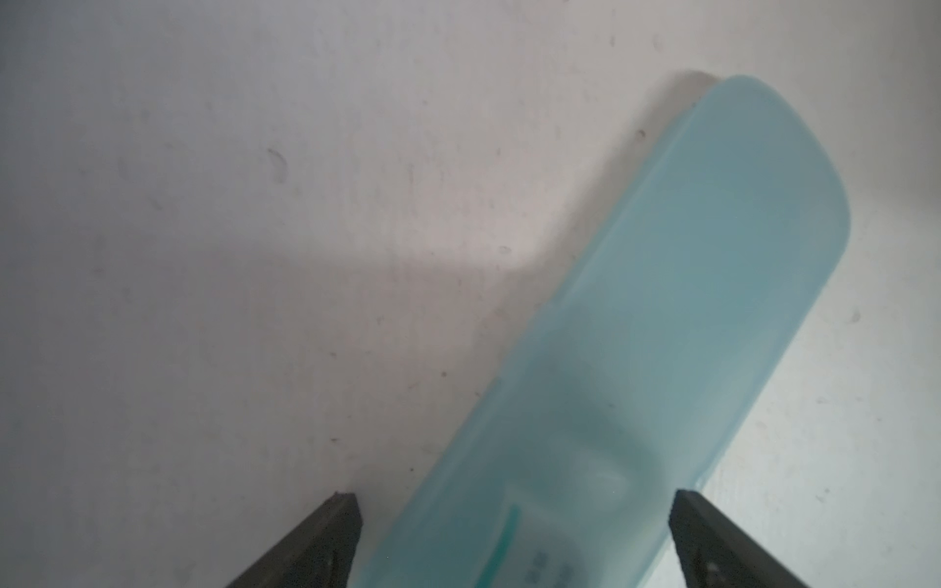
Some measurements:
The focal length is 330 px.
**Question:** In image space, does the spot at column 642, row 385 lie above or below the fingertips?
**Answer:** above

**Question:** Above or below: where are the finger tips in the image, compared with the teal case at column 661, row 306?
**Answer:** below

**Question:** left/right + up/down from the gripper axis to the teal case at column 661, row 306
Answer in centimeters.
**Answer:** 5.9 cm right, then 3.7 cm up

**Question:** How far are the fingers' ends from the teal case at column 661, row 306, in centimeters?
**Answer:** 8.3 cm

